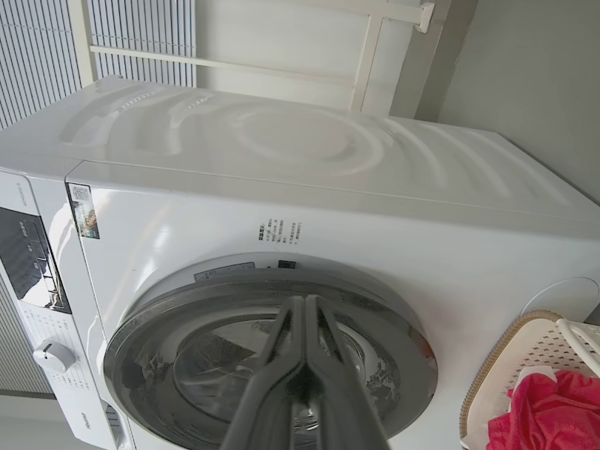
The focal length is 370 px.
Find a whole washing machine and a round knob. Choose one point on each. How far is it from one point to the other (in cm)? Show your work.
Whole washing machine: pixel (180, 205), depth ≈ 39.0 cm
Round knob: pixel (55, 359), depth ≈ 51.9 cm
Offset in the image plane ≈ 29.4 cm
Depth offset = 51.9 − 39.0 = 12.9 cm
Total distance = √(offset in the image plane² + depth offset²) = √(29.4² + 12.9²) = 32.1 cm
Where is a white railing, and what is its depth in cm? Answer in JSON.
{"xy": [374, 7], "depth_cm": 102.1}
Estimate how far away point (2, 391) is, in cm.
203.5
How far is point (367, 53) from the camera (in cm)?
109.1
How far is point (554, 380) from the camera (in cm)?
46.1
